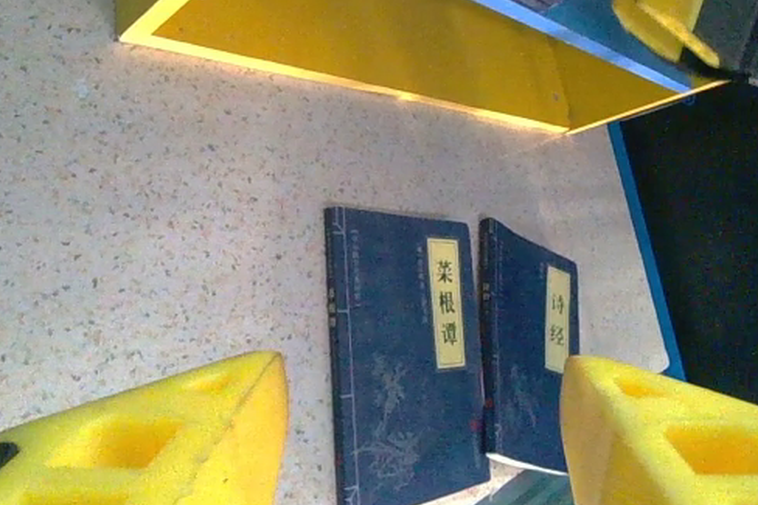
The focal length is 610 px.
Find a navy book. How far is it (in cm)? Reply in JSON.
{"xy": [403, 297], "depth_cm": 41.0}
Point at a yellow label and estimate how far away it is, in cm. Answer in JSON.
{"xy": [443, 250], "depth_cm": 45.0}
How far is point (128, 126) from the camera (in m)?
0.310
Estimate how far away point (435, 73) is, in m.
0.508
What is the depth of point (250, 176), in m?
0.358
